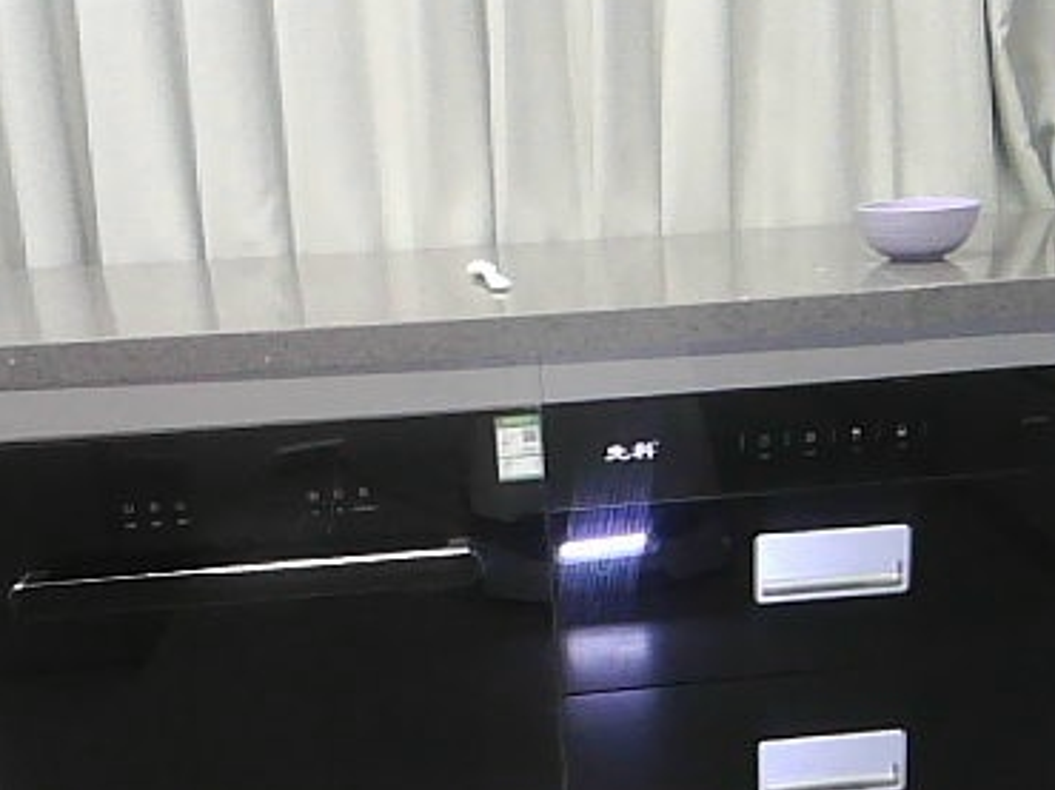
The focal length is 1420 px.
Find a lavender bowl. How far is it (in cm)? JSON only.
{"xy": [911, 226], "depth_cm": 154.8}
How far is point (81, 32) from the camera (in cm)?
176.8
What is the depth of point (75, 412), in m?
1.30
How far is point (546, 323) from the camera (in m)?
1.30
